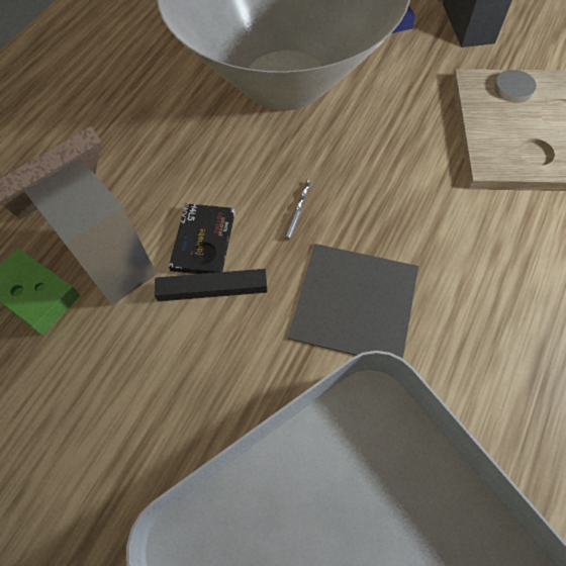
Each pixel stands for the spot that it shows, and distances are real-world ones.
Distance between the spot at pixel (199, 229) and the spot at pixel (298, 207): 9.8cm
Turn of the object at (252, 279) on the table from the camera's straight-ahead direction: 88 degrees
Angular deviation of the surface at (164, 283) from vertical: 90 degrees
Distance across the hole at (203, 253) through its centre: 2.4cm
